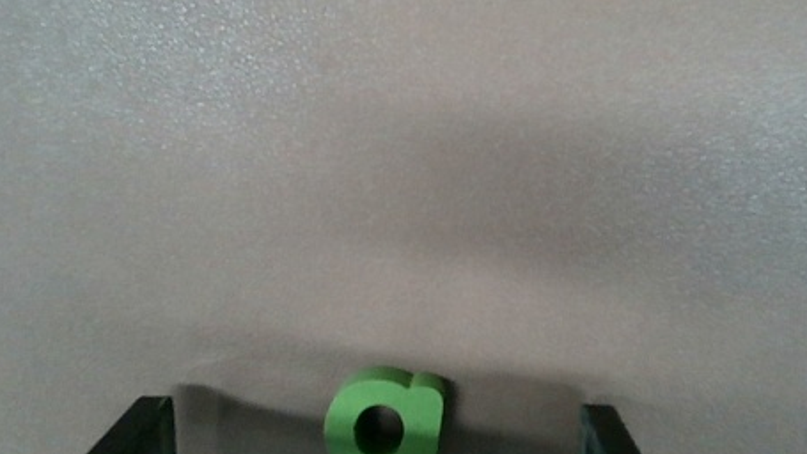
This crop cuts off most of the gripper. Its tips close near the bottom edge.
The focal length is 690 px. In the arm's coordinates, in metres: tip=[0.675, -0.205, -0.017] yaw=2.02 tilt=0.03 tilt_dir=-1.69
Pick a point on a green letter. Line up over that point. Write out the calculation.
Green letter: pixel (389, 426)
Going straight down, the gripper lands at: (377, 436)
Gap right in the image: about 0.004 m
Gap up in the image: about 0.008 m
Image right, in the arm's axes = (cos(yaw), sin(yaw)) = (cos(2.02), sin(2.02)) = (-0.434, 0.901)
Image up, in the arm's axes = (-sin(yaw), cos(yaw)) = (-0.901, -0.434)
Move = gap right * image right + gap up * image up = 0.004 * (-0.434, 0.901) + 0.008 * (-0.901, -0.434) = (-0.009, 0.000) m
Goal = tip + move = (0.675, -0.205) + (-0.009, 0.000) = (0.666, -0.205) m
Distance to move = sqrt((-0.009)^2 + 0.000^2) = 0.009 m
Lined up before the move (within 0.02 m)? 0.009 < 0.02, so yes
